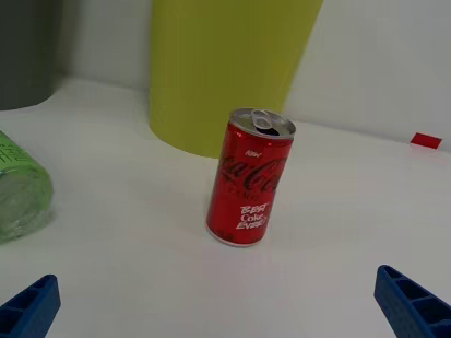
[request] How much jaw opening does the red can require, in mm?
[reply] Approx. 50 mm
[request] how long the red can in real life
(in mm)
[reply] Approx. 112 mm
[request] Of the light green bin and the red can, which one is farther from the camera?
[reply] The light green bin
